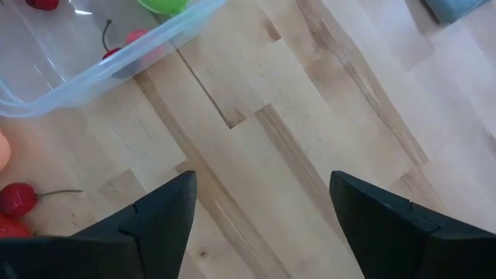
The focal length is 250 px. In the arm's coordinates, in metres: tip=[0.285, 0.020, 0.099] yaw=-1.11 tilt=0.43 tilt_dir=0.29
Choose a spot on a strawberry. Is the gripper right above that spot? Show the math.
Strawberry: at (12, 228)
Going straight down, the gripper lands at: (248, 168)
Gap right in the picture ≈ -0.172 m
Gap up in the picture ≈ -0.042 m
Picture right, in the arm's axes = (cos(yaw), sin(yaw)) = (cos(-1.11), sin(-1.11)) = (0.445, -0.896)
Picture up, in the arm's axes = (-sin(yaw), cos(yaw)) = (0.896, 0.445)
Move = gap right * picture right + gap up * picture up = -0.172 * (0.445, -0.896) + (-0.042) * (0.896, 0.445) = (-0.114, 0.135) m
New position = tip + move = (0.285, 0.020) + (-0.114, 0.135) = (0.171, 0.155) m
Distance to move = sqrt((-0.114)^2 + 0.135^2) = 0.177 m
Lined up (within 0.02 m)? 0.177 >= 0.02, so no
